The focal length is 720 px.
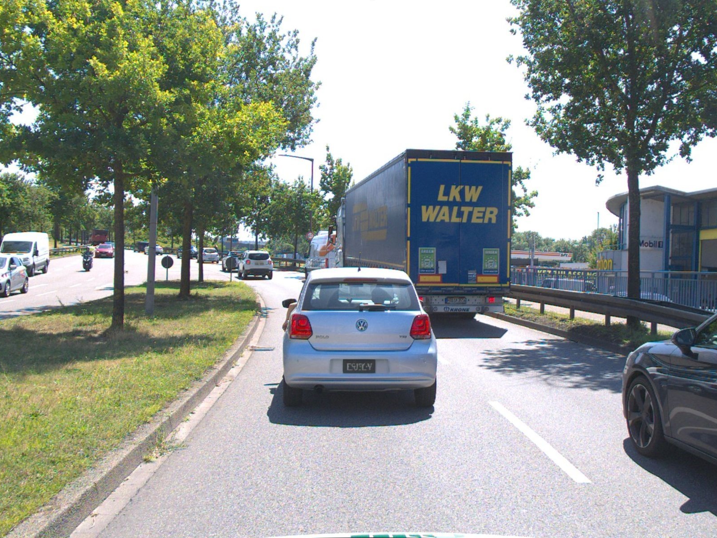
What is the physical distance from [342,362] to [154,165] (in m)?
7.24

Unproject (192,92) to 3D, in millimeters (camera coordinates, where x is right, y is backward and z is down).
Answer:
(-2892, -12587, -2922)

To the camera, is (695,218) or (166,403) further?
(695,218)

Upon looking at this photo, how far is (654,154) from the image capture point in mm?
13859

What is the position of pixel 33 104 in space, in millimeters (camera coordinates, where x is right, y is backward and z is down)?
(-5584, -12527, -2701)

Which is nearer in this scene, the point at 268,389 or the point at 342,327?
the point at 342,327

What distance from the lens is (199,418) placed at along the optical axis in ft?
23.7

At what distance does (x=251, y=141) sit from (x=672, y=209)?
31.4 meters

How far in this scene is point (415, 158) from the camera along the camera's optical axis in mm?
16803

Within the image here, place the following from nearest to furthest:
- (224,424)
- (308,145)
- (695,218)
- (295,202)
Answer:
(224,424), (308,145), (695,218), (295,202)

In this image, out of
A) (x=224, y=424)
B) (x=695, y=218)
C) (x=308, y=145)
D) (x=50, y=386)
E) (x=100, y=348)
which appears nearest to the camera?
(x=224, y=424)

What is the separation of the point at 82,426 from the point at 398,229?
1286 cm

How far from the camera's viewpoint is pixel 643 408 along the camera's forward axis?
605cm

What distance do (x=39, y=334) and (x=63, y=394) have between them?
266 inches

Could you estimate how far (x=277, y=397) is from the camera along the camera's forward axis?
795cm

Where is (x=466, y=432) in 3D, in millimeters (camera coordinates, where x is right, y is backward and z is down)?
(1007, -6724, 1450)

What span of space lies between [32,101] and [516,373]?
354 inches

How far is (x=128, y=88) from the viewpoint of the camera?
11641 mm

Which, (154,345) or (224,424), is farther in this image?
(154,345)

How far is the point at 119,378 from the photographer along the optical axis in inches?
327

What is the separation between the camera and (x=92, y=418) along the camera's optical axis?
249 inches

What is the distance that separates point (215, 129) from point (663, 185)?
97.2 ft

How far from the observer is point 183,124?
49.4 ft
